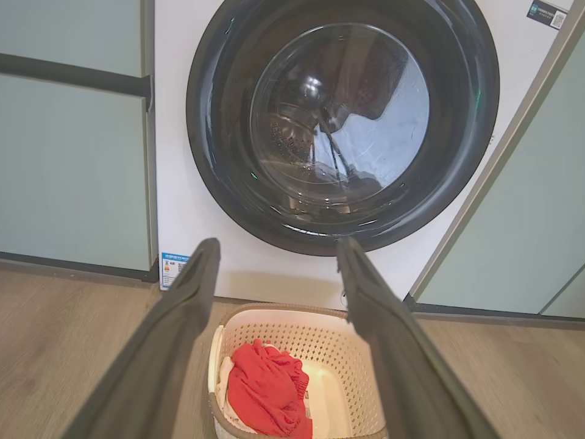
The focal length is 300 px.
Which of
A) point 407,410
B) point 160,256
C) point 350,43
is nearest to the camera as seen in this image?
point 407,410

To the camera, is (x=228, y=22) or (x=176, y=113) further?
(x=176, y=113)

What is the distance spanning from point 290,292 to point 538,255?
605 mm

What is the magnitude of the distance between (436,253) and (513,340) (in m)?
0.432

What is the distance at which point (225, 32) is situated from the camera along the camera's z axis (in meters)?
0.398

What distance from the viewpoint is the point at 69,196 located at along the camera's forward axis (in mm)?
564

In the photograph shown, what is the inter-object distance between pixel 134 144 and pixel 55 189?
0.198 metres

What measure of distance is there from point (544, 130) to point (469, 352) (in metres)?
0.580

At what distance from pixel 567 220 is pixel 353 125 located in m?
0.553

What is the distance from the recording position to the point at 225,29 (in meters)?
0.395

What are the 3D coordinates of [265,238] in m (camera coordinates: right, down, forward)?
(-0.051, 0.036, 0.584)

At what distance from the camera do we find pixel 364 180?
0.567 metres

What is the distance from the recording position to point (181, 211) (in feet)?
1.935

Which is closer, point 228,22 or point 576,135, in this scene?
point 228,22

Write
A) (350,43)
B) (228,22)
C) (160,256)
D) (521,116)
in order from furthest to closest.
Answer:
(160,256), (521,116), (350,43), (228,22)

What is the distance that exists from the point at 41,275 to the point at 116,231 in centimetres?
29.8

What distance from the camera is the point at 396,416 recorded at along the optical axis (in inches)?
2.57

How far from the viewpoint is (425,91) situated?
472mm

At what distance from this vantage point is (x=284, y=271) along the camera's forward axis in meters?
0.693

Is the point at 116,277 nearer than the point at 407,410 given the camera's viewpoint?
No

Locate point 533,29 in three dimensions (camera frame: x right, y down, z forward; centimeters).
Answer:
(35.9, -28.3, 42.6)

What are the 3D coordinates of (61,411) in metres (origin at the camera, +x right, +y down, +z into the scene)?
(-0.400, 0.335, 0.504)

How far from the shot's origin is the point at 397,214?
568mm
